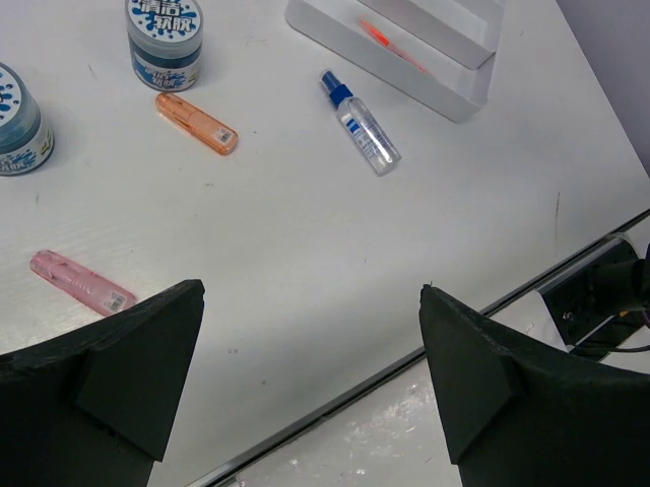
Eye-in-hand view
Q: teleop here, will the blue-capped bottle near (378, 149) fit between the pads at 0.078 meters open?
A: Yes.
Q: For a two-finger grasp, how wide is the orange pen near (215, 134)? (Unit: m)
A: 0.024 meters.
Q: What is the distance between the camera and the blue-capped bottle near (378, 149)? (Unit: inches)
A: 17.3 inches.
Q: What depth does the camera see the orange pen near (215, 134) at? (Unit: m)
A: 0.388 meters.
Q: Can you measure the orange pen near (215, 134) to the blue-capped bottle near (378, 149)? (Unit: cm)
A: 17.3 centimeters.
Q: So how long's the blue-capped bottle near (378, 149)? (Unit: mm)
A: 133 millimeters.
